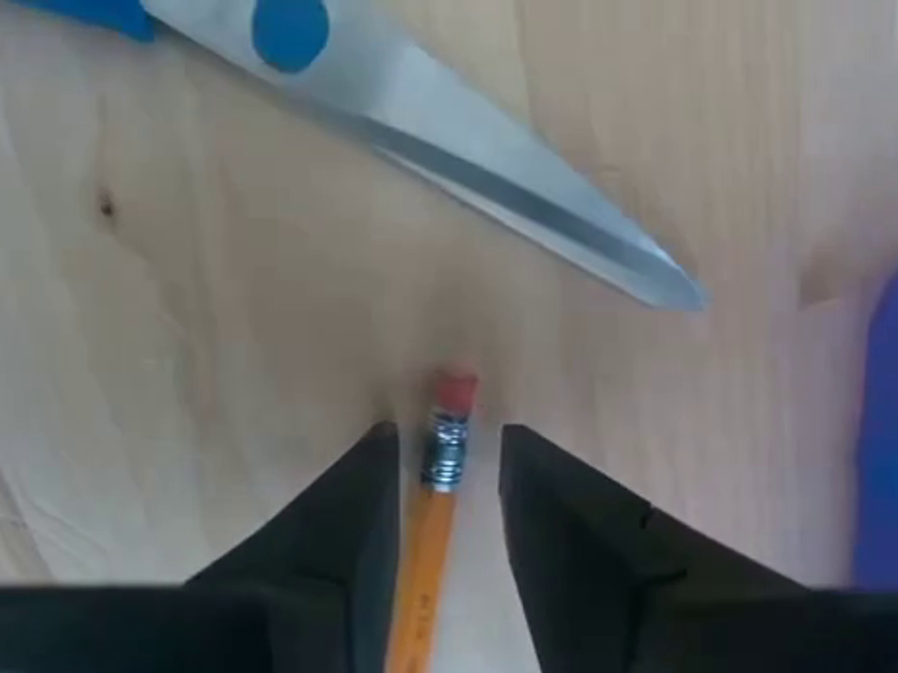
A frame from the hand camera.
Using the camera on the wrist, should the hand be nudged up or down to point right at the orange pencil at pixel (422, 572)?
Answer:
Needs to go down.
